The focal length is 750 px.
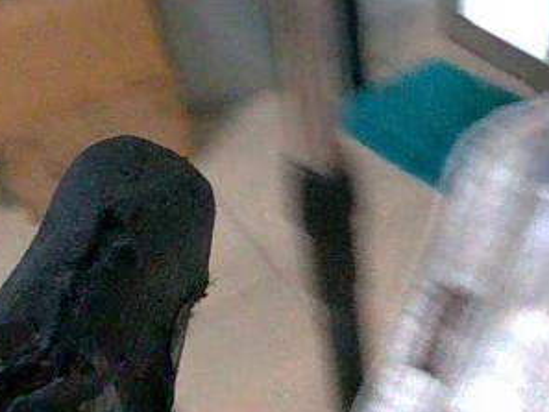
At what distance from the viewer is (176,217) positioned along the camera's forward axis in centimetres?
8.6

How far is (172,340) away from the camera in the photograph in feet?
0.29

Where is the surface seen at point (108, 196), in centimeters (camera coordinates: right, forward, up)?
(-1.8, 8.4, 0.1)

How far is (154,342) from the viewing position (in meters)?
0.08

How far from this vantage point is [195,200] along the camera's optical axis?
0.303ft

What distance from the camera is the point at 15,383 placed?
0.221ft

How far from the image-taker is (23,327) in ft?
0.23

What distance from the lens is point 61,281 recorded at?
2.87 inches

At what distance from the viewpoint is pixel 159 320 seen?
8.4 centimetres

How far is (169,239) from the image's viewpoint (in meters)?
0.08
